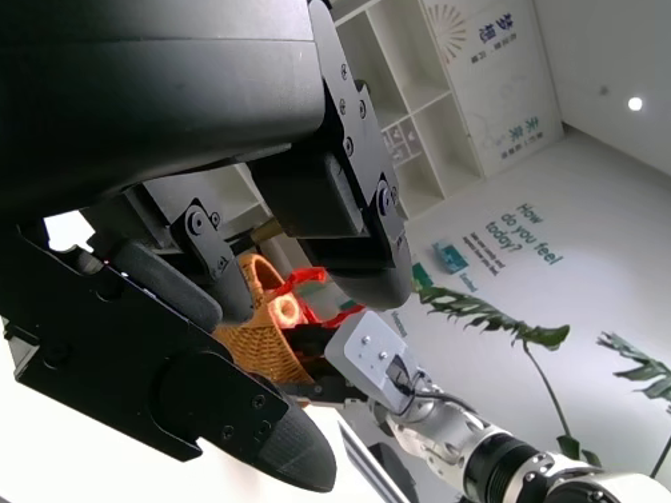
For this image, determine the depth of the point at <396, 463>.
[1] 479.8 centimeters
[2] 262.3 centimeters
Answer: [2] 262.3 centimeters
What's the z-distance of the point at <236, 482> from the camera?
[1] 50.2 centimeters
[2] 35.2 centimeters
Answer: [1] 50.2 centimeters
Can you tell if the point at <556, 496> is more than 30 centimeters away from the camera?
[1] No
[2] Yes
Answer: [2] Yes
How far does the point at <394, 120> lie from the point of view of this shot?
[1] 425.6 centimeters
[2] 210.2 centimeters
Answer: [1] 425.6 centimeters
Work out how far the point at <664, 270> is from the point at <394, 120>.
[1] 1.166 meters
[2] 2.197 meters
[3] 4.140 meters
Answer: [2] 2.197 meters
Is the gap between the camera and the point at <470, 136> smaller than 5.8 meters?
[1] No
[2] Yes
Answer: [2] Yes
